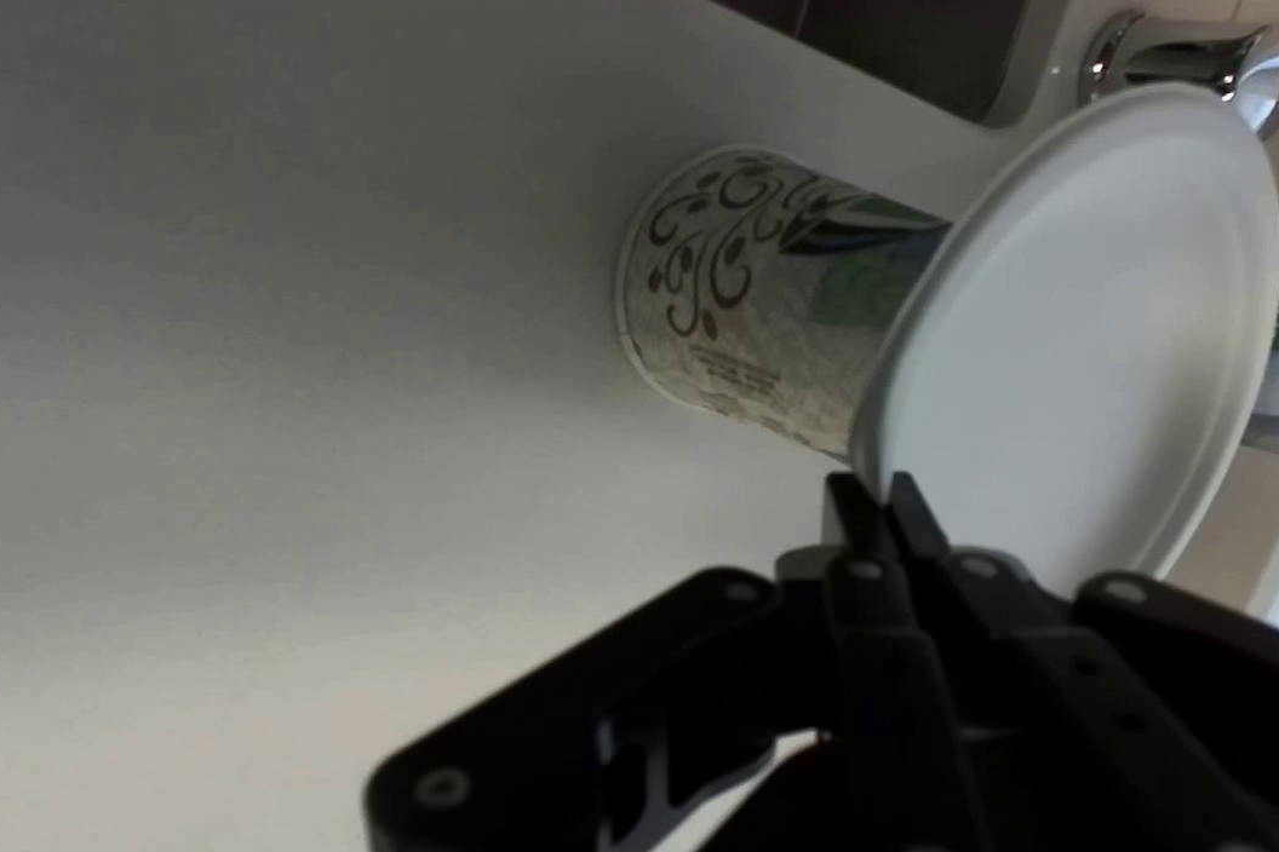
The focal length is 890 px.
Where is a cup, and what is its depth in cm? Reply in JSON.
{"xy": [772, 262], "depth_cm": 21.8}
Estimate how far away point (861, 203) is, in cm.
22.1
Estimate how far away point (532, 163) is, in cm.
24.1
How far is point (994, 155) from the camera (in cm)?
33.1
